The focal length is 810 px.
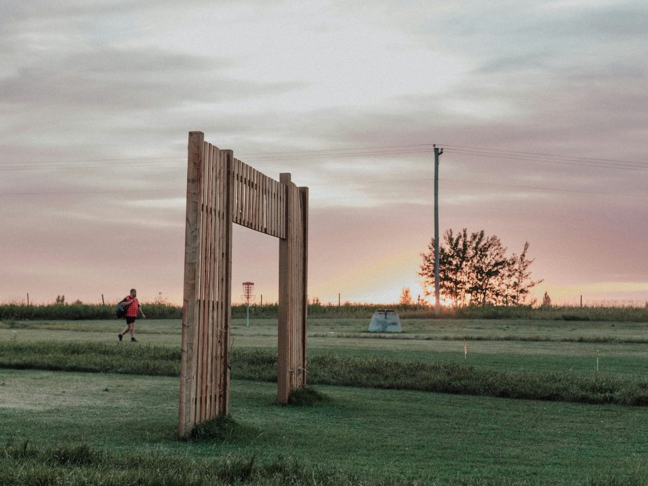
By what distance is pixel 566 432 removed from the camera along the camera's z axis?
1140cm

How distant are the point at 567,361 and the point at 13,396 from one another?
49.7ft

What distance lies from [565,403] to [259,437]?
23.2 feet

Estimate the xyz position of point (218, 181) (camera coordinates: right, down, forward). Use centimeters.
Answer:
(-135, -79, 1031)

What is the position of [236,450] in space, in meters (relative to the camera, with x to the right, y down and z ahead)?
(-0.99, 2.35, 9.20)

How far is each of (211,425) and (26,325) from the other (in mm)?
36074

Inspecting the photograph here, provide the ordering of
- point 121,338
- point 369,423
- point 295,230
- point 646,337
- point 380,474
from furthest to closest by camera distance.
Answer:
point 646,337 → point 121,338 → point 295,230 → point 369,423 → point 380,474

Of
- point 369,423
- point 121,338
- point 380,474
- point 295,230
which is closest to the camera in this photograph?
point 380,474

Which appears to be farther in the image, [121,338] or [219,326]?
[121,338]

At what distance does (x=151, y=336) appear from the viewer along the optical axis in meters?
33.3

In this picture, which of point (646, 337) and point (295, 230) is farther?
point (646, 337)

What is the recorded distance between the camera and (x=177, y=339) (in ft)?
101

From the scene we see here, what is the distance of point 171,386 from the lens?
612 inches

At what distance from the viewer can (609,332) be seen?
38217 millimetres

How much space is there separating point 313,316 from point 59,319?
16785 mm

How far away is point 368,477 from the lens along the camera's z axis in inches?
292

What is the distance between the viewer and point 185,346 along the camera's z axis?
9426 mm

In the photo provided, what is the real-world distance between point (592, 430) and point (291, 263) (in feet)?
17.2

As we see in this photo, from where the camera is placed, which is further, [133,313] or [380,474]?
[133,313]

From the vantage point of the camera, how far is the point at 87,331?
121 ft

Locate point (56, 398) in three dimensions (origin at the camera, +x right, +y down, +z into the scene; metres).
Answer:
(-4.47, 2.59, 13.53)

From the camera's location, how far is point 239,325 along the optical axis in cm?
4433

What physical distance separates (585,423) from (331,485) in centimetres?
680
